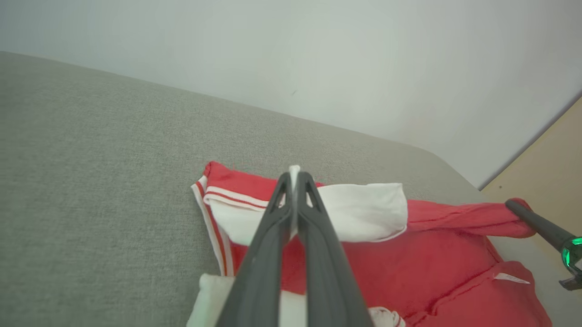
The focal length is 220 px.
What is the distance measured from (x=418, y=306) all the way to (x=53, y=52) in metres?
0.700

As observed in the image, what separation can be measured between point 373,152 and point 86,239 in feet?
1.433

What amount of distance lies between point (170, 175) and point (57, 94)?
0.560 feet

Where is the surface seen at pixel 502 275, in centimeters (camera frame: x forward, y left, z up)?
(27.1, -27.6, -13.7)

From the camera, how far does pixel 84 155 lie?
0.597 ft

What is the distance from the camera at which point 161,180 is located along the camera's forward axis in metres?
0.192

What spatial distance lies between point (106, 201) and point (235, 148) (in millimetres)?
138

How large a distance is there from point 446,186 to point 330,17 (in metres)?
0.453

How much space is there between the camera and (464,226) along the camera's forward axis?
0.931 feet

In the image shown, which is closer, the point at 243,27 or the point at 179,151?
the point at 179,151

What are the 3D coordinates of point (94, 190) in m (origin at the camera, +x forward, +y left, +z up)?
(0.163, 0.149, -0.015)

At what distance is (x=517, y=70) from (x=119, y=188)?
1.166 metres

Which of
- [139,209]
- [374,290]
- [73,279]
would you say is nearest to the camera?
[73,279]

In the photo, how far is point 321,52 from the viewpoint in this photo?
53.8 cm

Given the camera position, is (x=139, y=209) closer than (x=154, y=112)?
Yes

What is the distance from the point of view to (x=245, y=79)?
529 mm

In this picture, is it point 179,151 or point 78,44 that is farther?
point 78,44

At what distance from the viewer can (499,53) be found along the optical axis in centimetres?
67.9

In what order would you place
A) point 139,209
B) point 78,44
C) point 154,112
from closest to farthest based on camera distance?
point 139,209
point 154,112
point 78,44

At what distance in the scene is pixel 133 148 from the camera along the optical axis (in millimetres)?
207

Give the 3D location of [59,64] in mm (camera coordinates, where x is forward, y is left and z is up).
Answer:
(283, 315, 146)

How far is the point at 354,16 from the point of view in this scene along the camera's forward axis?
19.93 inches

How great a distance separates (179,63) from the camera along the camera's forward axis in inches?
18.48
